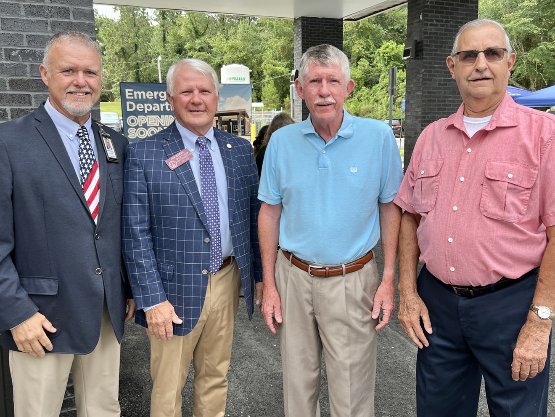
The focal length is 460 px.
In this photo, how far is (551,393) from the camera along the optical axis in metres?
3.15

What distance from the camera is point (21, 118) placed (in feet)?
6.60

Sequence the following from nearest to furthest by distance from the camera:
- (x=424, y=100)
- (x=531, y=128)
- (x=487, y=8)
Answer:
(x=531, y=128) < (x=424, y=100) < (x=487, y=8)

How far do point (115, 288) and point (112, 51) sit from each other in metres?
49.5

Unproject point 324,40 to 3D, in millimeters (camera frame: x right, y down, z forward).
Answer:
(1232, -4404, 12023)

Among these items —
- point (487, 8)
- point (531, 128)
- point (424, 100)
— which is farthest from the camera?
point (487, 8)

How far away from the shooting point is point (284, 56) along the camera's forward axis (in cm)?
3662

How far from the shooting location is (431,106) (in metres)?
8.72

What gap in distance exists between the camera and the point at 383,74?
3291 cm

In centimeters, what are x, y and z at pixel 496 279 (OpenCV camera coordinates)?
(92, 30, 192)

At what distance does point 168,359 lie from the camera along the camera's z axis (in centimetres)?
231

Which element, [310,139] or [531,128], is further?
[310,139]

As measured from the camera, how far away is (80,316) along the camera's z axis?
2006 mm

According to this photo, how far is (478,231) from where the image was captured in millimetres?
1902

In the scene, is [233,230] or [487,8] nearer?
[233,230]

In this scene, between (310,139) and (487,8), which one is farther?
(487,8)

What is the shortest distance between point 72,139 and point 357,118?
52.8 inches

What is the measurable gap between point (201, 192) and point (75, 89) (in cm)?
73

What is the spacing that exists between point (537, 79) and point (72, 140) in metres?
29.7

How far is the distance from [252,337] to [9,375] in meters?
2.32

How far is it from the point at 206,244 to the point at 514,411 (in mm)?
1566

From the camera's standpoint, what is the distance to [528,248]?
1.88 metres

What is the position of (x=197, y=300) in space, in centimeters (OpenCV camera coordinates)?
(-39, 45, 225)
